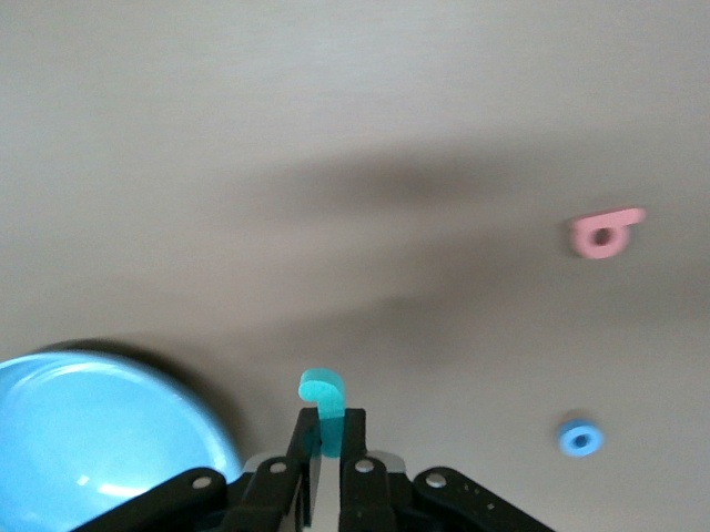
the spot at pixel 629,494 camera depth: 29.8 cm
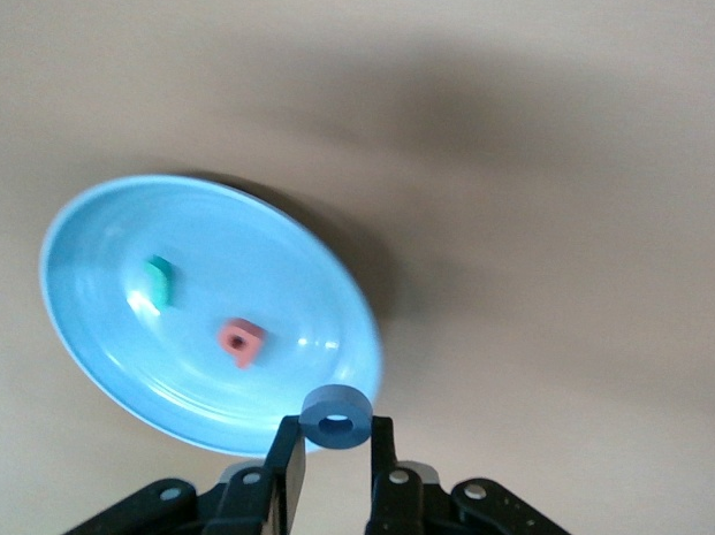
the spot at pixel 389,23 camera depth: 18.0 cm
